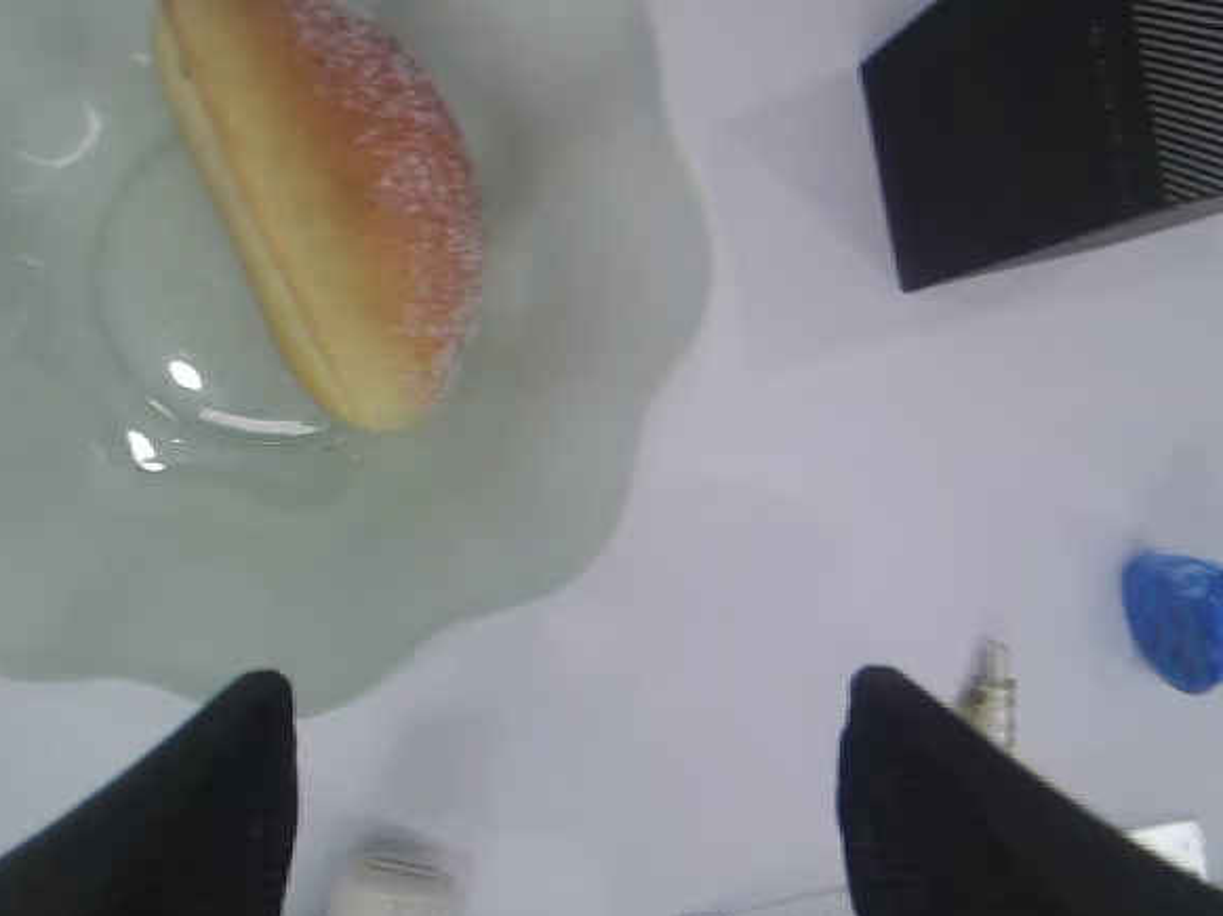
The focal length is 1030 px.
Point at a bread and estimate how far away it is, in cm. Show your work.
Location: (323, 137)
Endpoints: (234, 237), (458, 135)
Size in the image = sqrt((458 - 234)^2 + (237 - 135)^2) = 246 px
Actual size: about 5.7 cm
Distance from the camera = focal length * actual size / size in the image = 1030 * 5.7 / 246 = 23.9 cm
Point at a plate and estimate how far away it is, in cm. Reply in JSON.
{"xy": [116, 495], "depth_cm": 27.6}
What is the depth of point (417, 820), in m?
0.297
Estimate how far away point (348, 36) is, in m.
0.233
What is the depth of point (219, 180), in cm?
23.6
